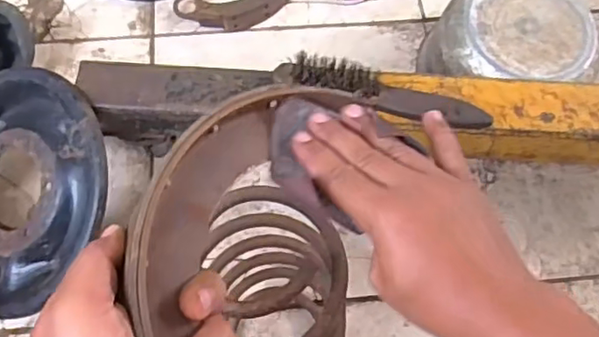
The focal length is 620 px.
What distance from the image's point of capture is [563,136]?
667 mm

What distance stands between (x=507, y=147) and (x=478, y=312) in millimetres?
415

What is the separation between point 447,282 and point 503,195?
0.53m

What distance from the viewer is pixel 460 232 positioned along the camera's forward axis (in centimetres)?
31.1

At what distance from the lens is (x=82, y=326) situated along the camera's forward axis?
10.31 inches

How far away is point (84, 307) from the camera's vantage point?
0.27m

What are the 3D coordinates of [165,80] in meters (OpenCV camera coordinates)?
(-0.148, -0.097, 0.677)

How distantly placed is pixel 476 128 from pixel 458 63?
142 mm

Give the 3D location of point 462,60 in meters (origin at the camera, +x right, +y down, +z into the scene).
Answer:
(0.203, -0.134, 0.757)

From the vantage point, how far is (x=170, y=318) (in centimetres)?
30.0

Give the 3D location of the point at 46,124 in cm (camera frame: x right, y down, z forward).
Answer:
(-28.5, -5.0, 69.5)

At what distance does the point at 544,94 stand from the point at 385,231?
440 mm

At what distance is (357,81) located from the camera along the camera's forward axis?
63.1 cm

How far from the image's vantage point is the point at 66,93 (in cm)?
66.0

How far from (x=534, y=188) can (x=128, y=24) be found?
2.026ft

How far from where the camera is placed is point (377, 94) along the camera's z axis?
0.65 meters

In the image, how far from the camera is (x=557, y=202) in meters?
0.82
